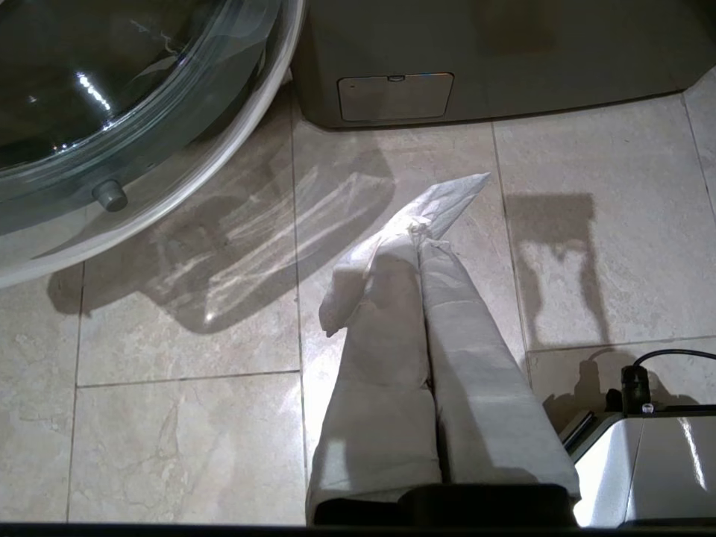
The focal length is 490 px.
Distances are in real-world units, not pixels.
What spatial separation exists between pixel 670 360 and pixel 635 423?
33.1 cm

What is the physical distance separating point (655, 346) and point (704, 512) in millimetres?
333

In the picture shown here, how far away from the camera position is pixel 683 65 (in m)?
0.731

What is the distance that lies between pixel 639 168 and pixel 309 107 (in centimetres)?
55.6

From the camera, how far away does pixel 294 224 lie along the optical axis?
0.787 metres

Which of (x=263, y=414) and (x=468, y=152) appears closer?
(x=263, y=414)

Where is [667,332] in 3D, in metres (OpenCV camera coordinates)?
(0.477, 0.098, 0.724)

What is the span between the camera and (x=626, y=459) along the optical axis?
0.448 meters

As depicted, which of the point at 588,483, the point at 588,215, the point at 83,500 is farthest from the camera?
the point at 588,215

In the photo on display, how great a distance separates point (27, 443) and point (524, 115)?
93.7 centimetres

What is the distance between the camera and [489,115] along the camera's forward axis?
2.616ft

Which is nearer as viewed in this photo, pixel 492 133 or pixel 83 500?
pixel 83 500

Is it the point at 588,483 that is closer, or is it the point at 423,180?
the point at 588,483

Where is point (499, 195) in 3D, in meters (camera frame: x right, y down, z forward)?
(0.232, -0.120, 0.790)

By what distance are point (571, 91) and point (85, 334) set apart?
2.791ft

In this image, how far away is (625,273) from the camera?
2.459 feet

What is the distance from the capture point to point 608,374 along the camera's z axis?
71.2 cm

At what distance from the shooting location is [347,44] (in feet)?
2.005

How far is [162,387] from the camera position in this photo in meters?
0.729

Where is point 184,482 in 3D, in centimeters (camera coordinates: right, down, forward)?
(-25.0, 30.9, 69.4)

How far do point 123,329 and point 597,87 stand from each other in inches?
32.95

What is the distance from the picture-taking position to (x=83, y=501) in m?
0.691

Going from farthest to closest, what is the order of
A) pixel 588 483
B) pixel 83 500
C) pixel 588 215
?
pixel 588 215, pixel 83 500, pixel 588 483
